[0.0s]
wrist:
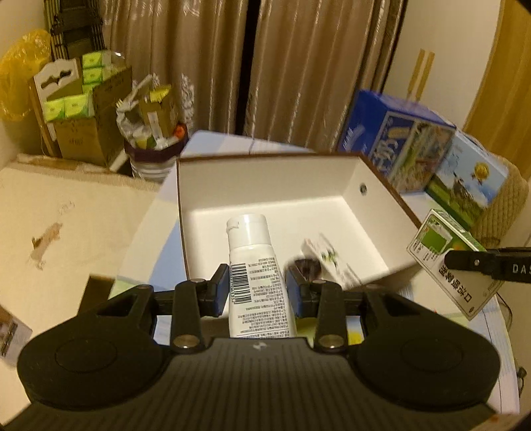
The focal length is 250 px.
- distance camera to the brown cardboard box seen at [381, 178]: 404 mm
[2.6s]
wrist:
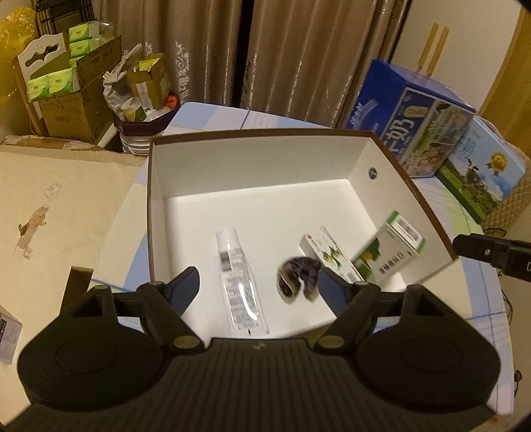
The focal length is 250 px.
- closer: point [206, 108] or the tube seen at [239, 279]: the tube seen at [239, 279]
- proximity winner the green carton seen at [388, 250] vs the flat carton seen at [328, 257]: the green carton
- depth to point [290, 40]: 1119 mm
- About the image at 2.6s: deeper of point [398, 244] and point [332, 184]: point [332, 184]
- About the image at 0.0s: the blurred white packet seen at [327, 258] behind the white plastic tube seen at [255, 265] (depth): 228 mm
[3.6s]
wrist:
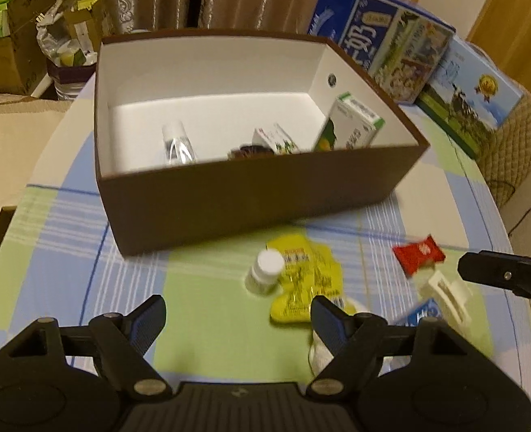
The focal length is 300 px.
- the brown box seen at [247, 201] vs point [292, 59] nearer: the brown box seen at [247, 201]
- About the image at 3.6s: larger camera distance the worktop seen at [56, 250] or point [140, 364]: the worktop seen at [56, 250]
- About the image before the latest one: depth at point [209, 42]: 1132 mm
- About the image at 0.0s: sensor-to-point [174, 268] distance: 352 mm
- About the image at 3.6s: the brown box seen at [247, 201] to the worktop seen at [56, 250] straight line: 201 mm
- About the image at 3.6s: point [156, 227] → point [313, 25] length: 441 mm
